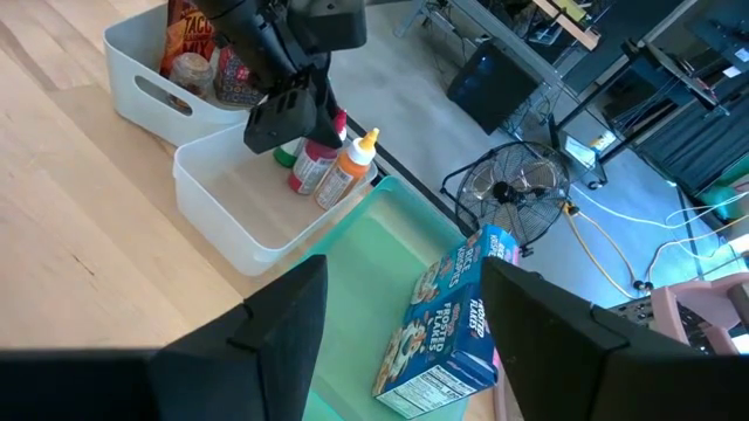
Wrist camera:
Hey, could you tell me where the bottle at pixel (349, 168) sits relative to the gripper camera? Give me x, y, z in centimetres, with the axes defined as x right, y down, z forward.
(-2.5, -4.1, 40.1)
